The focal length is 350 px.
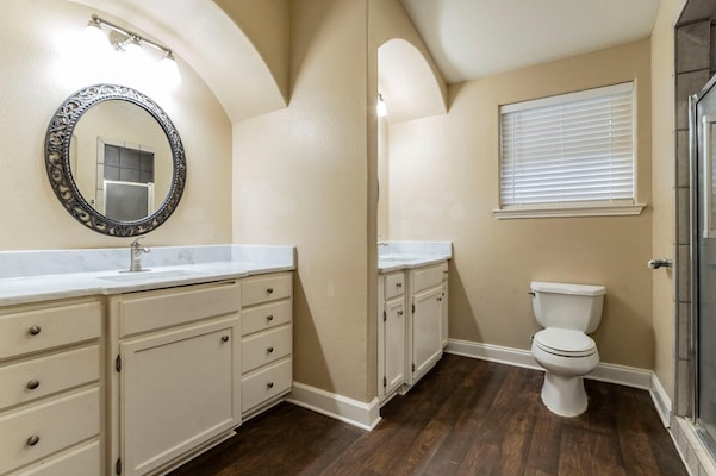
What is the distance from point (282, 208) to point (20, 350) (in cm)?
135

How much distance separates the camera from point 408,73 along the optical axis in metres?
2.61

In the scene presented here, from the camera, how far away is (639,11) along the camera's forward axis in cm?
207

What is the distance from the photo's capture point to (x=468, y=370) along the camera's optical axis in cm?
260

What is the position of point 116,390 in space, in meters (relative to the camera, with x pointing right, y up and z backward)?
(-0.92, -0.58, -1.37)

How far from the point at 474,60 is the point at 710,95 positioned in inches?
59.2

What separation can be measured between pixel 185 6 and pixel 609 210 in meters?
2.82

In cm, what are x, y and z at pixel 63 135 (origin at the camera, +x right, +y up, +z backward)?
(-143, 50, -174)

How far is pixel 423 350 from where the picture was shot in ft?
7.89

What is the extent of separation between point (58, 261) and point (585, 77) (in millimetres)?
3372

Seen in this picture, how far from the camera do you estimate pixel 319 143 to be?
6.74ft

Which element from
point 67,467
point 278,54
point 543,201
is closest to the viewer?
point 67,467

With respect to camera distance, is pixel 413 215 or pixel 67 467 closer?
pixel 67 467

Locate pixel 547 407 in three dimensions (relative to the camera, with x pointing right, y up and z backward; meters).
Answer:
(1.11, -0.99, -2.05)

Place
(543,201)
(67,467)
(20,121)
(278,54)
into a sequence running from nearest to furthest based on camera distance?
(67,467)
(20,121)
(278,54)
(543,201)

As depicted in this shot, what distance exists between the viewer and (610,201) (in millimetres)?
2396

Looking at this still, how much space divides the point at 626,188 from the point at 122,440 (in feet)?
10.2

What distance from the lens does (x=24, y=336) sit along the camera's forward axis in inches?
46.0

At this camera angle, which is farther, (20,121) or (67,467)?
(20,121)

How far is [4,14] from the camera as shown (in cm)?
159

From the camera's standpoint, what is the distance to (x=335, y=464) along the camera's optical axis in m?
1.60

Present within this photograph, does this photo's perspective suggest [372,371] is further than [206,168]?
No

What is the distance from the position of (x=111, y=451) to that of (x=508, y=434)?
5.80 feet
